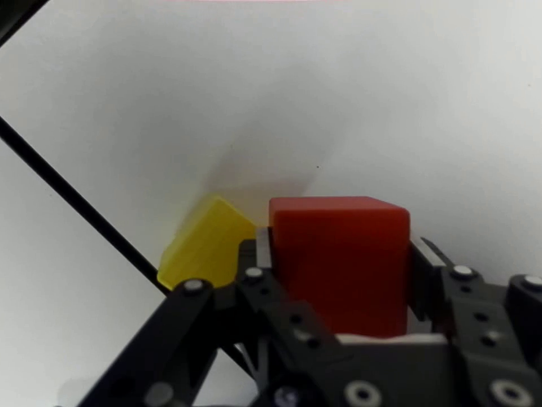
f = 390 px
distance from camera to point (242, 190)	9 inches
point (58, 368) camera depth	10 inches
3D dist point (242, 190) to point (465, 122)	6 inches
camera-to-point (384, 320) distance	6 inches
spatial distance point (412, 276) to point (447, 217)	5 inches
